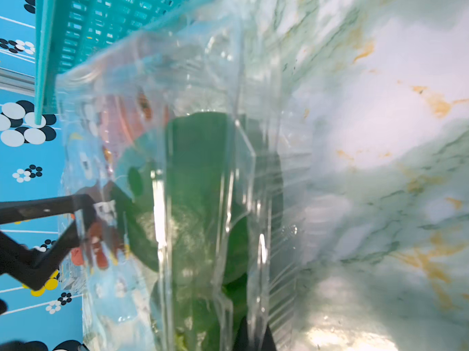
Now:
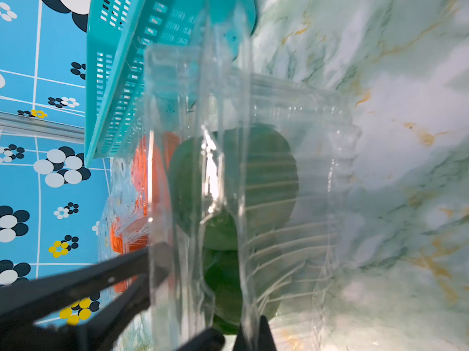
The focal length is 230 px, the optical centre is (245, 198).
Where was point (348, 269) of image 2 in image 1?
[327, 262]
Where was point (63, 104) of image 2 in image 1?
[18, 48]
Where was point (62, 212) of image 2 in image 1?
[23, 175]
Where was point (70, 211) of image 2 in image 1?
[32, 175]
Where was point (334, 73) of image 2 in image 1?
[331, 18]
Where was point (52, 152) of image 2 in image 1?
[8, 105]
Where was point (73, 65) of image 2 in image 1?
[28, 2]
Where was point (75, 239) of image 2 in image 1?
hidden
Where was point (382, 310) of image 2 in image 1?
[361, 311]
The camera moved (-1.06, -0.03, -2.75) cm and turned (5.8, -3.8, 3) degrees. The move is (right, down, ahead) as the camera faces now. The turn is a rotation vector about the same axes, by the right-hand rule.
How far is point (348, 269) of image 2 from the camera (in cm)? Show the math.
In image 1: (327, 262)
Lens distortion: small
Corrected for the turn = (327, 262) rotated by (-5.8, 3.8, -3) degrees = (352, 285)
Disparity in y = 285 − 269 = 16 px
Pixels from centre = 285 − 198 = 87 px
Depth = (focal length × move down − pixels from centre × move ahead) ÷ disparity = (230 × (-0.03) − 87 × (-2.75)) ÷ 16 = (-6.9 − (-239.25)) ÷ 16 = 232.35 ÷ 16 = 14.5 cm
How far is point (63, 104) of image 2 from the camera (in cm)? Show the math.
In image 1: (18, 48)
Lens distortion: small, but non-square pixels can throw off triangulation
Estimated depth ≈ 68.8 cm
